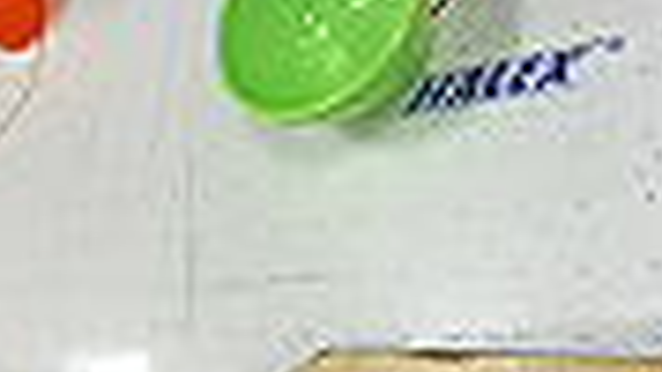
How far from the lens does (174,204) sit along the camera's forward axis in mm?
391

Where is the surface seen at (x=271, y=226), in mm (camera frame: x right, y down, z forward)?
(-29, 21, 344)

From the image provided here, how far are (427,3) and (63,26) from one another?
34.0cm

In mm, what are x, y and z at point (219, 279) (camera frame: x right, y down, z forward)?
(-56, 48, 355)

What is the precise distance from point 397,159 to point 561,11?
0.097 m

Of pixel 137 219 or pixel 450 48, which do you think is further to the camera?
pixel 137 219

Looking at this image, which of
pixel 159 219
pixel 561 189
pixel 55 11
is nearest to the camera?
pixel 561 189

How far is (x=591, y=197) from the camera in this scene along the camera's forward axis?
0.248m

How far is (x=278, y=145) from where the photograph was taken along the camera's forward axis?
0.358 m

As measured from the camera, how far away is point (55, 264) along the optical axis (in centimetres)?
44.1

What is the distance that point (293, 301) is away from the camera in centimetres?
32.2

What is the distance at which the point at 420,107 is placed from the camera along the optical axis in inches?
12.18

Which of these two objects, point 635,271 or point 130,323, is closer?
point 635,271

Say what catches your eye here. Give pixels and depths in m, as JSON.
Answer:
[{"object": "lime green bowl", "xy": [323, 3], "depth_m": 0.342}]

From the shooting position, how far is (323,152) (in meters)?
0.338

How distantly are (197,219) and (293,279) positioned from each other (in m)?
0.079

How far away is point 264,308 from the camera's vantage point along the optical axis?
331 mm

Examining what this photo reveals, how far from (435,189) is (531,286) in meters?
0.063
